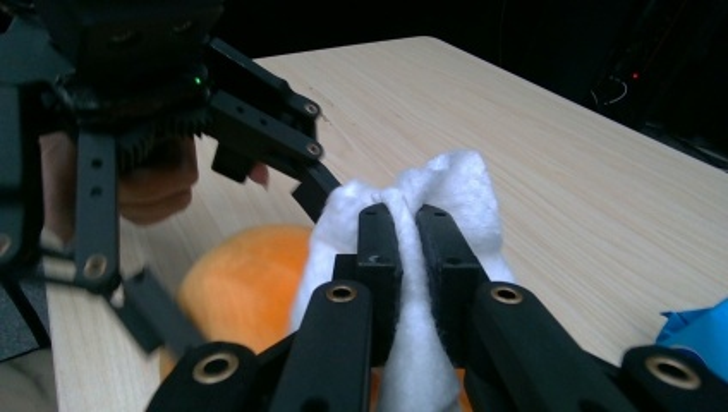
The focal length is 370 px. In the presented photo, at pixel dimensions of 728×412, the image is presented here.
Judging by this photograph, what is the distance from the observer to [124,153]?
13.3cm

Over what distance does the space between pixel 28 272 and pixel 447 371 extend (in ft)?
0.38

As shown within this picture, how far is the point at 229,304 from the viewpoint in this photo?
10.5cm

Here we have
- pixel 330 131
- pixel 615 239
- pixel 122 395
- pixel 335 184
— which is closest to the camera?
pixel 335 184

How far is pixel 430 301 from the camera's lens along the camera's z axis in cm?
8.0

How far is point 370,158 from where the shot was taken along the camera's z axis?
0.37m

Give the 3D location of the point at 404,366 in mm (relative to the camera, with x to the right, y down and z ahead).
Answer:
(8, 31, 73)

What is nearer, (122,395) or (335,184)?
(335,184)

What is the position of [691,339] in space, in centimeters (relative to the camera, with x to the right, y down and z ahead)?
(16.6, 6.8, 18.9)

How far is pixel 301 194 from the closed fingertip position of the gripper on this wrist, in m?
0.07

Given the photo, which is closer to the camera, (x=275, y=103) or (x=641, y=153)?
(x=275, y=103)

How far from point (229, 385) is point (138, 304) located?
0.07m

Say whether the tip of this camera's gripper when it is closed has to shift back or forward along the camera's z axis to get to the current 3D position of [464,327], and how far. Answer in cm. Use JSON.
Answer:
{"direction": "back", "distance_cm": 3.9}

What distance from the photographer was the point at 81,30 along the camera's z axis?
0.11m

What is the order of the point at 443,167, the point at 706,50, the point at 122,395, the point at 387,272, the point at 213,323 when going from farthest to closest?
the point at 706,50
the point at 122,395
the point at 443,167
the point at 213,323
the point at 387,272

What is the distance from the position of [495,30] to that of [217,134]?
1.53m

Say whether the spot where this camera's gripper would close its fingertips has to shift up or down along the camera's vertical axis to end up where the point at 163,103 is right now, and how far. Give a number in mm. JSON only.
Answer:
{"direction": "up", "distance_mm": 45}

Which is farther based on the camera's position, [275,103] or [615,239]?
[615,239]

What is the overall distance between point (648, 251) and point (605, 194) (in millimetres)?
73

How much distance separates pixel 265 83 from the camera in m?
0.17

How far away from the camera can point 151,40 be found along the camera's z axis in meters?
0.13

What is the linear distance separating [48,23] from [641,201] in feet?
1.43

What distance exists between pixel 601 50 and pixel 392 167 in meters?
1.58

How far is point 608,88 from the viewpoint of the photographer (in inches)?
66.14

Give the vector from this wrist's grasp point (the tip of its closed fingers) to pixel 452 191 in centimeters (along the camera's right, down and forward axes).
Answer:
(2.0, -1.1, 0.8)

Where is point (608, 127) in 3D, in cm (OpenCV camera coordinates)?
(30.9, -9.8, 46.8)

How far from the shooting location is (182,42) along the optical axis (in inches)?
5.41
